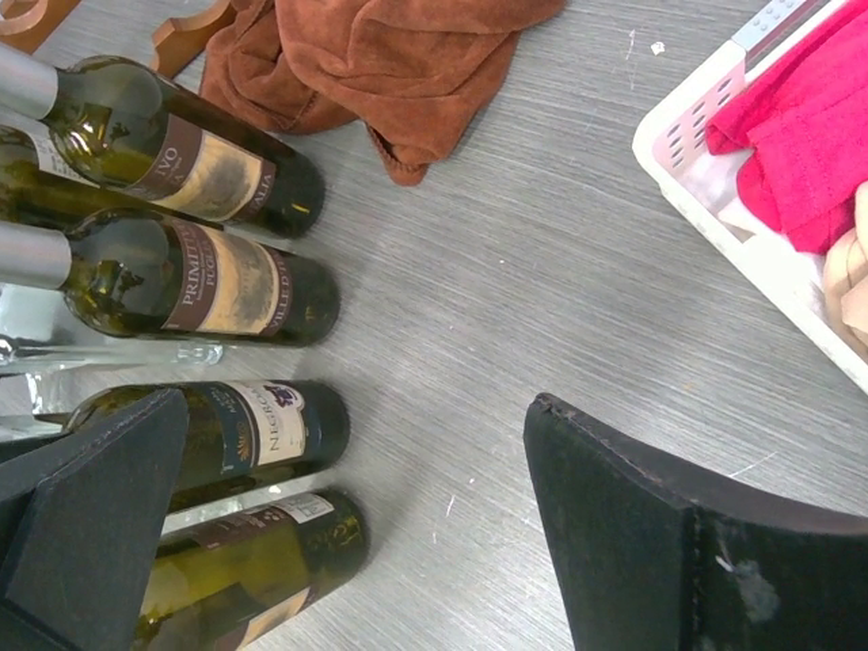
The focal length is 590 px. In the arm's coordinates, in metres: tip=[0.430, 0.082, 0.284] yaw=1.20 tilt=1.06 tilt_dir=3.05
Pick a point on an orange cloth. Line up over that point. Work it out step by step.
Orange cloth: at (319, 64)
Where the gripper would land: (538, 403)
Gap right in the image: about -0.139 m
Gap up in the image: about 0.250 m
Image right, in the arm's axes = (cos(yaw), sin(yaw)) = (cos(1.20), sin(1.20)) = (0.362, 0.932)
Image up, in the arm's axes = (-sin(yaw), cos(yaw)) = (-0.932, 0.362)
Move = gap right * image right + gap up * image up = -0.139 * (0.362, 0.932) + 0.250 * (-0.932, 0.362) = (-0.283, -0.039) m
Goal = tip + move = (0.430, 0.082) + (-0.283, -0.039) = (0.147, 0.043) m
Distance to move = sqrt((-0.283)^2 + (-0.039)^2) = 0.286 m
Lined up before moving (within 0.02 m)? 0.286 >= 0.02, so no
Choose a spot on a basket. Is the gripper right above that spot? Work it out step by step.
Basket: at (670, 155)
Where the gripper would land: (538, 403)
Gap right in the image: about 0.085 m
Gap up in the image: about 0.133 m
Image right, in the arm's axes = (cos(yaw), sin(yaw)) = (cos(1.20), sin(1.20)) = (0.362, 0.932)
Image up, in the arm's axes = (-sin(yaw), cos(yaw)) = (-0.932, 0.362)
Move = gap right * image right + gap up * image up = 0.085 * (0.362, 0.932) + 0.133 * (-0.932, 0.362) = (-0.093, 0.127) m
Goal = tip + move = (0.430, 0.082) + (-0.093, 0.127) = (0.337, 0.209) m
Distance to move = sqrt((-0.093)^2 + 0.127^2) = 0.157 m
Lined up (within 0.02 m)? 0.157 >= 0.02, so no
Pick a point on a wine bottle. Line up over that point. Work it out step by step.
Wine bottle: at (159, 278)
Where the gripper would land: (538, 403)
Gap right in the image: about -0.162 m
Gap up in the image: about 0.066 m
Image right, in the arm's axes = (cos(yaw), sin(yaw)) = (cos(1.20), sin(1.20)) = (0.362, 0.932)
Image up, in the arm's axes = (-sin(yaw), cos(yaw)) = (-0.932, 0.362)
Move = gap right * image right + gap up * image up = -0.162 * (0.362, 0.932) + 0.066 * (-0.932, 0.362) = (-0.120, -0.127) m
Goal = tip + move = (0.430, 0.082) + (-0.120, -0.127) = (0.310, -0.045) m
Distance to move = sqrt((-0.120)^2 + (-0.127)^2) = 0.175 m
Lined up before moving (within 0.02 m)? 0.175 >= 0.02, so no
